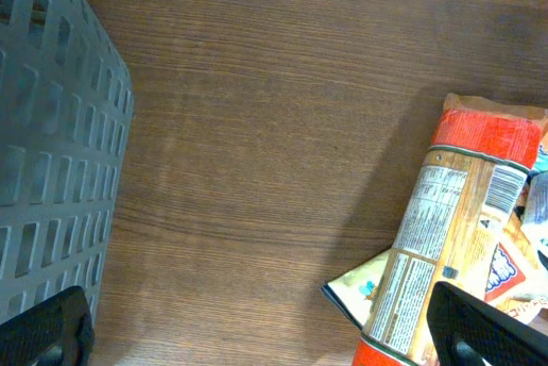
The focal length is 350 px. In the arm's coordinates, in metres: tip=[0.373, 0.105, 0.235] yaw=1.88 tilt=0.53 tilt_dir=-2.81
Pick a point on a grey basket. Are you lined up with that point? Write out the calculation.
Grey basket: at (28, 96)
Going straight down, the gripper lands at: (263, 234)
Error right in the image ≈ -0.111 m
Error up in the image ≈ 0.079 m
Image right, in the arm's axes = (cos(yaw), sin(yaw)) = (cos(1.88), sin(1.88)) = (-0.304, 0.953)
Image up, in the arm's axes = (-sin(yaw), cos(yaw)) = (-0.953, -0.304)
Move = error right × image right + error up × image up = -0.111 × (-0.304, 0.953) + 0.079 × (-0.953, -0.304) = (-0.042, -0.130) m
Target = tip + move = (0.373, 0.105) + (-0.042, -0.130) = (0.331, -0.025) m
Length of the move = √((-0.042)² + (-0.130)²) = 0.137 m
Lined up (within 0.02 m)? 0.137 ≥ 0.02, so no
